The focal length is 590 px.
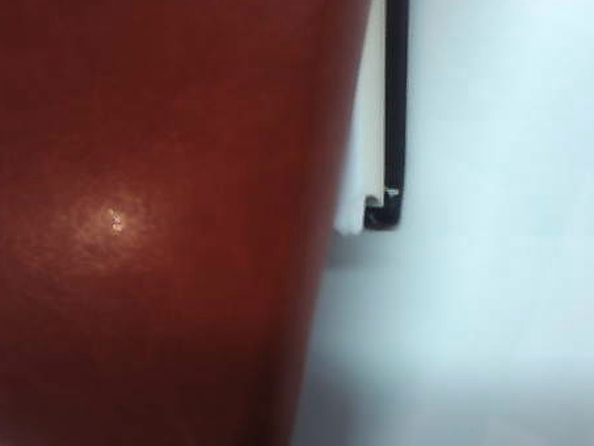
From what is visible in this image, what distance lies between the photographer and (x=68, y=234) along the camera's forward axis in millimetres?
116

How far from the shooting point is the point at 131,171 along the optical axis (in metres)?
0.11

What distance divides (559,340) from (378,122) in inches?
2.02

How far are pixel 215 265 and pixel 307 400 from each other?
50mm

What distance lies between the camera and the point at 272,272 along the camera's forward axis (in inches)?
4.03

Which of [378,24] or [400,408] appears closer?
[378,24]

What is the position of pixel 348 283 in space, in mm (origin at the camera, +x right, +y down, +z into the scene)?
(11, 13, 128)

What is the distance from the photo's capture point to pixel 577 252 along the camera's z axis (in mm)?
104

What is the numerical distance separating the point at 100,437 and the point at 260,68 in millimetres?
76

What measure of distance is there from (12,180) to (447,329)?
9.3 centimetres

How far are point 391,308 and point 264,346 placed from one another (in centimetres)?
3.2

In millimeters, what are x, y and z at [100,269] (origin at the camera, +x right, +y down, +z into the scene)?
(-37, 9, 112)

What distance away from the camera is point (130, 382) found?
111 mm

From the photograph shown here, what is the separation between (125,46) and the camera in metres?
0.11

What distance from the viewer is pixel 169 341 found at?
0.11 m

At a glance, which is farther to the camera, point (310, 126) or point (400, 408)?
point (400, 408)

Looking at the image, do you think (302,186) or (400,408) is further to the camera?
(400,408)

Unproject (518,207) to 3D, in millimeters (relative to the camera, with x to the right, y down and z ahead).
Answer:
(41, -3, 109)

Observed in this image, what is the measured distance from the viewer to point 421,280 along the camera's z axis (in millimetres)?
120

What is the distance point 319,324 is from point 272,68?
6.0 centimetres

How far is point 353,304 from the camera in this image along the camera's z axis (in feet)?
0.42
